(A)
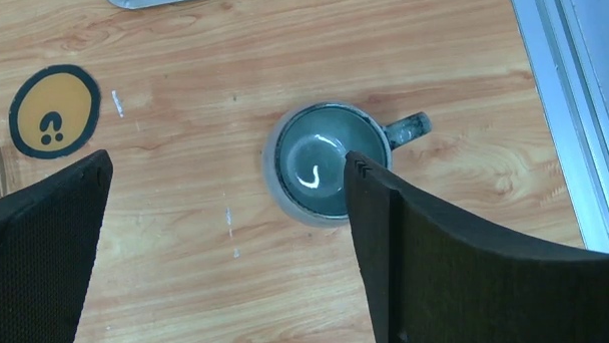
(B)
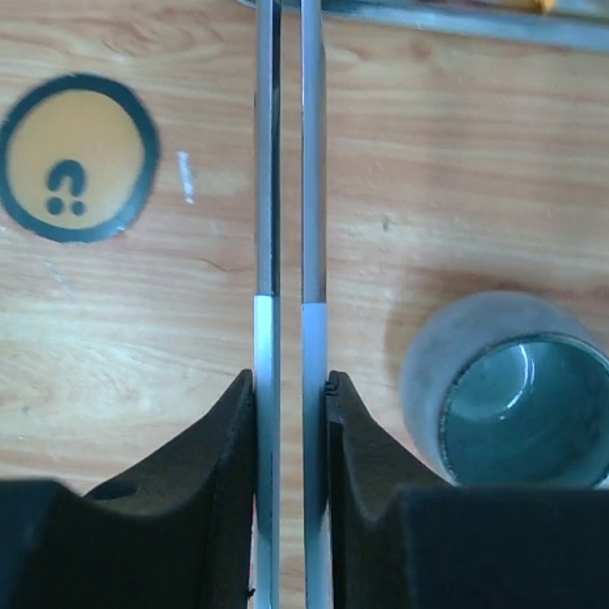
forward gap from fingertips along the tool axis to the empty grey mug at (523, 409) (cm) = 7.5
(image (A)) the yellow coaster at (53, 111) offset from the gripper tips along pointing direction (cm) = 17.1
